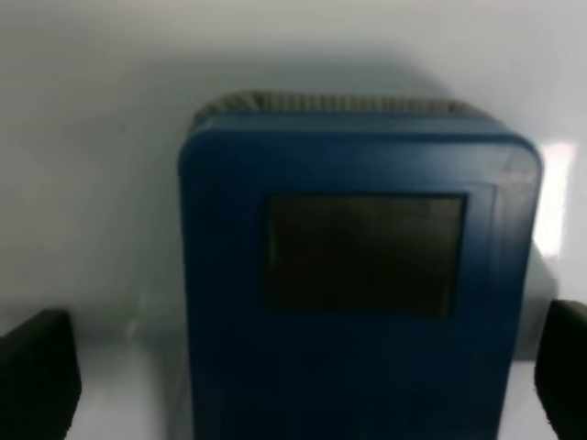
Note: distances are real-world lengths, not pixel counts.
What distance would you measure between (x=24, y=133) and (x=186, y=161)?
1.55 inches

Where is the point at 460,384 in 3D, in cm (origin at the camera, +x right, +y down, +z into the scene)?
(2.6, 2.6, 9.0)

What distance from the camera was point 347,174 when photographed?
0.254 ft

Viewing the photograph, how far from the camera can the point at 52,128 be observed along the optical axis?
98 mm

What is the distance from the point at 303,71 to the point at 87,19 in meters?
0.037

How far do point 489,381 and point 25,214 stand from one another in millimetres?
85

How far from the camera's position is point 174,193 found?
10.3cm

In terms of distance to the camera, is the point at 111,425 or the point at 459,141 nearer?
the point at 459,141

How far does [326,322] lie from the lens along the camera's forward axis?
0.278 ft

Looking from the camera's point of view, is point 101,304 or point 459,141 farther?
point 101,304

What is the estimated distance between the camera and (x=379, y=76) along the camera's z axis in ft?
0.325

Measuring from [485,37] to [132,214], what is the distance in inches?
2.77

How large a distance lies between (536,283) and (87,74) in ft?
0.304

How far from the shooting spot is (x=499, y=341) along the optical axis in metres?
0.088

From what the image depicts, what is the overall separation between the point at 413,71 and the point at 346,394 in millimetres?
56

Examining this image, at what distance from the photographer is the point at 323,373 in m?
0.088

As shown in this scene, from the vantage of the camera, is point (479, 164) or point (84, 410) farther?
point (84, 410)

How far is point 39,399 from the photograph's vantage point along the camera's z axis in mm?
97

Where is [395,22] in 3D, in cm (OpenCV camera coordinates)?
(1.7, -3.4, 9.7)

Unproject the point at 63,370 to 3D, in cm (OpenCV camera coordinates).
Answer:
(-4.3, 2.8, 10.5)

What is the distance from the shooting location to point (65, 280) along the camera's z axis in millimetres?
106
